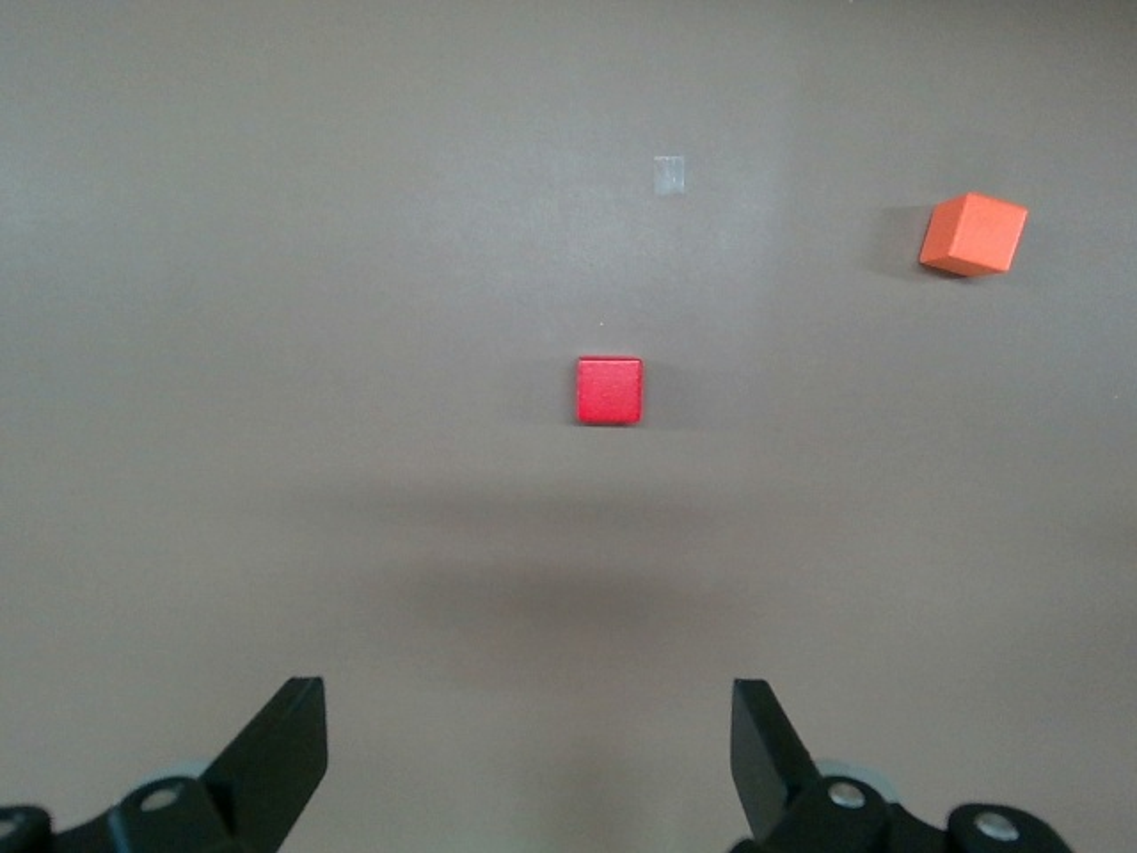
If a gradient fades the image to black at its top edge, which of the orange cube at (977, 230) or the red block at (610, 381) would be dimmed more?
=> The orange cube
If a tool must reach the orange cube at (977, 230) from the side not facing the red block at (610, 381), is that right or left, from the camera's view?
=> Right
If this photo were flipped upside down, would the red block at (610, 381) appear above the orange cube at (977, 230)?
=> Yes
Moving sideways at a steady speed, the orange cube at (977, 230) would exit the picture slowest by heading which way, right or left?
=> Left
